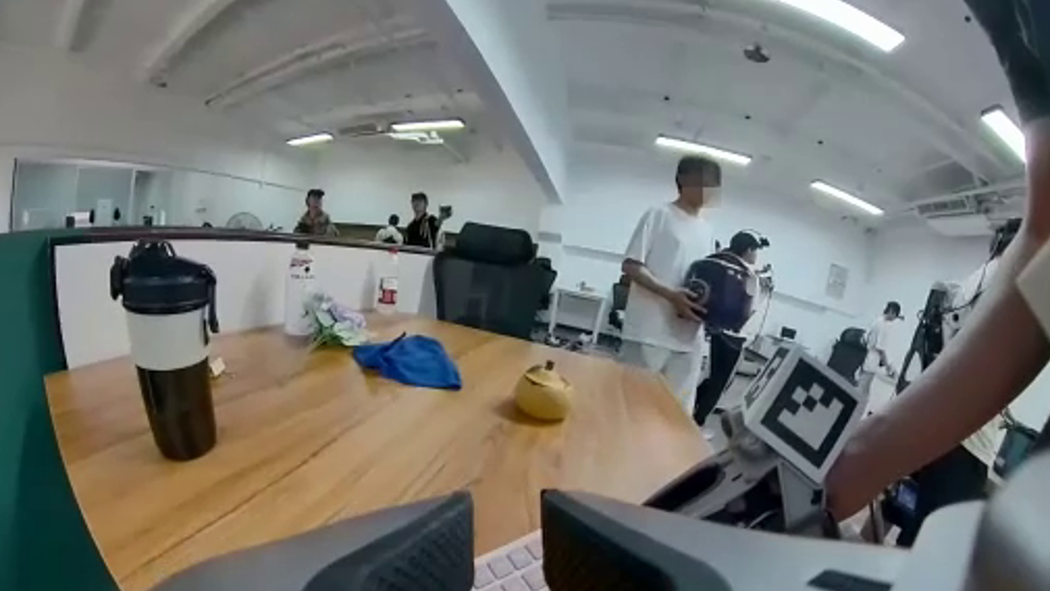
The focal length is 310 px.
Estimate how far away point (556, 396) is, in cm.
47.8
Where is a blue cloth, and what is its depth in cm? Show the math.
Position in the image: (412, 358)
Endpoints: (352, 353), (453, 364)
Size in the image = sqrt((453 - 352)**2 + (364 - 353)**2) = 102 px
Actual size ~ 20.3 cm
Distance = focal length * actual size / size in the image = 310 * 20.3 / 102 = 61.7 cm
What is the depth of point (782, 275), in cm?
386.1
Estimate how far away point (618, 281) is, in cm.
467.2
